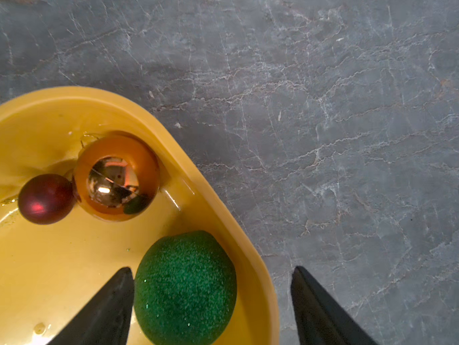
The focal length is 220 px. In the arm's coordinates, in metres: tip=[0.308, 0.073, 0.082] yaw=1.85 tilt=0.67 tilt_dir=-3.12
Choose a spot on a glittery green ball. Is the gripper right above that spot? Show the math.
Glittery green ball: at (186, 275)
Where the gripper would land: (208, 272)
Error right in the picture ~ -0.011 m
Error up in the picture ~ -0.001 m
Picture right, in the arm's axes = (cos(yaw), sin(yaw)) = (cos(1.85), sin(1.85)) = (-0.276, 0.961)
Picture up, in the arm's axes = (-sin(yaw), cos(yaw)) = (-0.961, -0.276)
Move = error right * picture right + error up * picture up = -0.011 * (-0.276, 0.961) + (-0.001) * (-0.961, -0.276) = (0.004, -0.010) m
Goal = tip + move = (0.308, 0.073) + (0.004, -0.010) = (0.312, 0.063) m
Distance to move = sqrt(0.004**2 + (-0.010)**2) = 0.011 m
Lined up (within 0.02 m)? 0.011 < 0.02, so yes
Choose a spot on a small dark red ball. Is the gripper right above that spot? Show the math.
Small dark red ball: at (46, 197)
Where the gripper would land: (208, 272)
Error right in the picture ~ -0.089 m
Error up in the picture ~ 0.034 m
Picture right, in the arm's axes = (cos(yaw), sin(yaw)) = (cos(1.85), sin(1.85)) = (-0.276, 0.961)
Picture up, in the arm's axes = (-sin(yaw), cos(yaw)) = (-0.961, -0.276)
Move = error right * picture right + error up * picture up = -0.089 * (-0.276, 0.961) + 0.034 * (-0.961, -0.276) = (-0.008, -0.095) m
Goal = tip + move = (0.308, 0.073) + (-0.008, -0.095) = (0.300, -0.022) m
Distance to move = sqrt((-0.008)**2 + (-0.095)**2) = 0.095 m
Lined up (within 0.02 m)? 0.095 >= 0.02, so no
